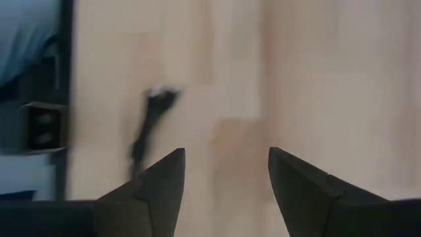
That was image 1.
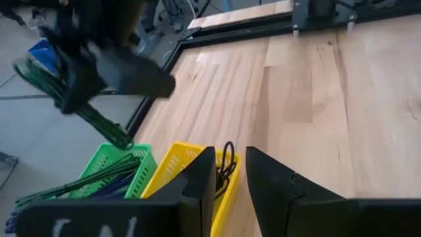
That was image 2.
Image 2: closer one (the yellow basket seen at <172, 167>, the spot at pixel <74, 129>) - the yellow basket seen at <172, 167>
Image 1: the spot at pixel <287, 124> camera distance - 200 mm
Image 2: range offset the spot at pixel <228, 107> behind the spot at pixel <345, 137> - 113 mm
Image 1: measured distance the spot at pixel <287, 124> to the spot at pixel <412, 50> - 130 mm
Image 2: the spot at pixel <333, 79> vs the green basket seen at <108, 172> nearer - the green basket seen at <108, 172>
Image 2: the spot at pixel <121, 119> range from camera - 1985 mm
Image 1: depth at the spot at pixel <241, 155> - 203 mm
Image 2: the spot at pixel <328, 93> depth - 356 mm
